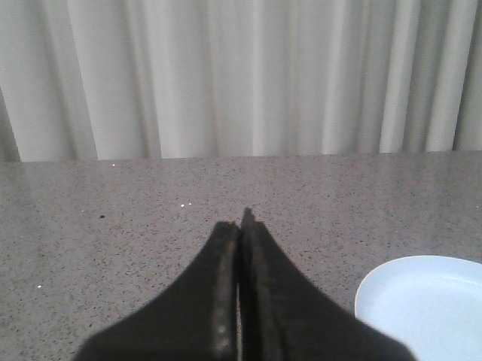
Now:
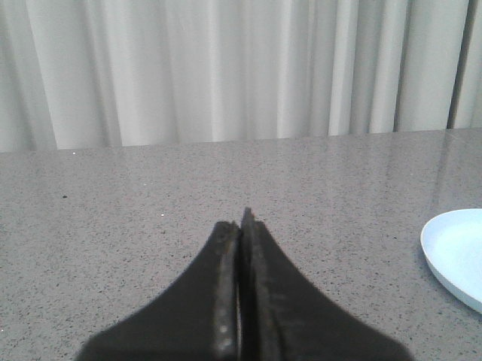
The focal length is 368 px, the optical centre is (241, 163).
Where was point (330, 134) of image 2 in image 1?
[382, 151]
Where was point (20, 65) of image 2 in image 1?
[64, 76]
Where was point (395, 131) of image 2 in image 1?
[454, 150]
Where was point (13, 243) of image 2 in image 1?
[48, 268]
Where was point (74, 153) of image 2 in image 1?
[113, 165]
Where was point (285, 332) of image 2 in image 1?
on the gripper
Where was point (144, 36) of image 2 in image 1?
[186, 47]
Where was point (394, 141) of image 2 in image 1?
[453, 161]
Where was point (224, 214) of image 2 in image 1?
hidden
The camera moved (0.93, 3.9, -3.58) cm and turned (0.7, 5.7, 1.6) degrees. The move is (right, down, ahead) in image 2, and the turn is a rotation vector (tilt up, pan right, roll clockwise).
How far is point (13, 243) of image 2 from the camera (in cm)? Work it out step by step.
In image 1: (48, 268)
Lens distortion: small
Without the rotation = (48, 268) rotated by (-0.7, -5.7, -1.6) degrees = (1, 286)
Disparity in y = 286 − 243 = 43 px
Pixels from centre = 286 − 163 = 123 px
Depth = (focal length × move down − pixels from centre × move ahead) ÷ disparity = (368 × 3.9 − 123 × (-3.58)) ÷ 43 = (1435.2 − (-440.34)) ÷ 43 = 1875.54 ÷ 43 = 43.6 cm
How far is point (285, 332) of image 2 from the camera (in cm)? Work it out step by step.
In image 1: it moves with the camera, so can't triangulate
Depth ≈ 6.2 cm
